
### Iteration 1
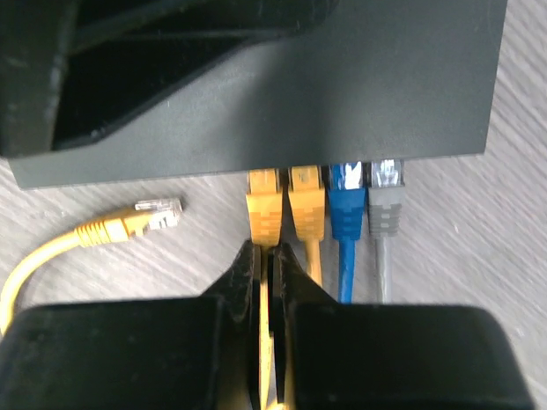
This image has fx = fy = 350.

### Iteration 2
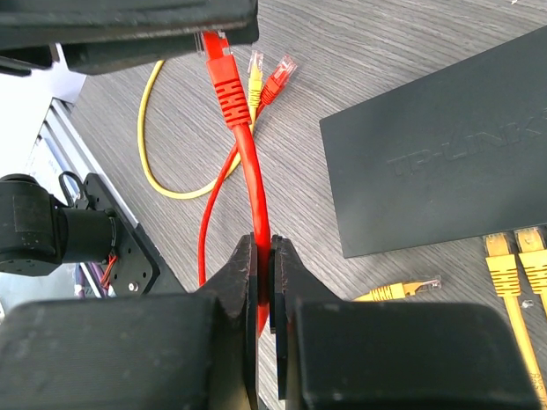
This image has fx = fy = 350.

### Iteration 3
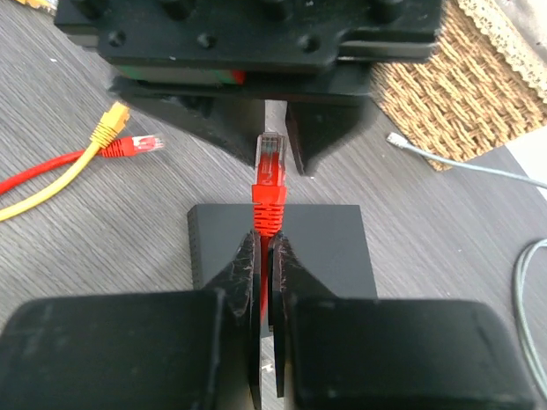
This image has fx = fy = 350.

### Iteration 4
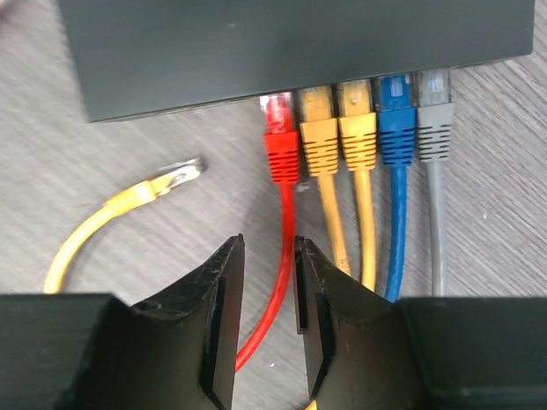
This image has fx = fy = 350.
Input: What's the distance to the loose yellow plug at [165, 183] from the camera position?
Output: 148 mm
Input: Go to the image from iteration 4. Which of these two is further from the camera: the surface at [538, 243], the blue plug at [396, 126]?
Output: the surface at [538, 243]
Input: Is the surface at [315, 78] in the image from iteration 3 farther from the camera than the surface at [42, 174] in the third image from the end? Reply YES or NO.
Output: NO
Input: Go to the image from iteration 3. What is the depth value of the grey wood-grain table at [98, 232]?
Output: 233 mm
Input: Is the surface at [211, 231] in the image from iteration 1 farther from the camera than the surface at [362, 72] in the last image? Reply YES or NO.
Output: YES
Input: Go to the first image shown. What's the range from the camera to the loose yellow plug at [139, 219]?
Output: 143 mm
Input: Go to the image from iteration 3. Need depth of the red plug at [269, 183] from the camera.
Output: 143 mm
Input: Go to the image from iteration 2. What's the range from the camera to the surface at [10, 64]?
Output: 115 mm
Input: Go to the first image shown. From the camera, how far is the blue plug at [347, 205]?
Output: 126 mm
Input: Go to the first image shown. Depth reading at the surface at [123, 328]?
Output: 33 mm
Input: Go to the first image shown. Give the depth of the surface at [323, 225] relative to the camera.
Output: 132 mm
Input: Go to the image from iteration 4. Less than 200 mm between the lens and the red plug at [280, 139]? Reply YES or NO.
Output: YES
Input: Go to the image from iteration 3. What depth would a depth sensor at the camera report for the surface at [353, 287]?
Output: 293 mm
